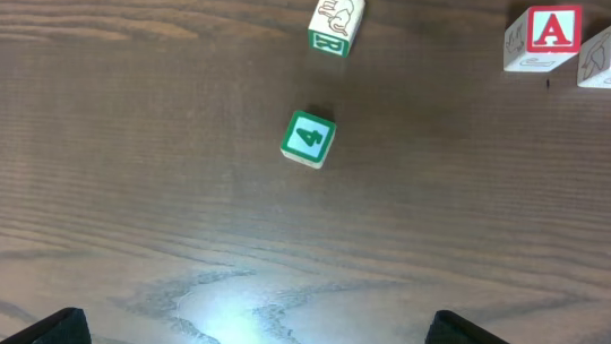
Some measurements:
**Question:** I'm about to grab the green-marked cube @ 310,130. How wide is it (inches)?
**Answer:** 1.2 in

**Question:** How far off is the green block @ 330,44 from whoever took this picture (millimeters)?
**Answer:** 263 mm

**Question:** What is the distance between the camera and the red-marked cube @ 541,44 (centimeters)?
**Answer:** 22.5 cm

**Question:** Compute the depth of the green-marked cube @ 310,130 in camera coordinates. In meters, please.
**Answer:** 0.247 m

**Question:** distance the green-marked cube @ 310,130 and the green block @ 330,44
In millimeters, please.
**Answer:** 69 mm

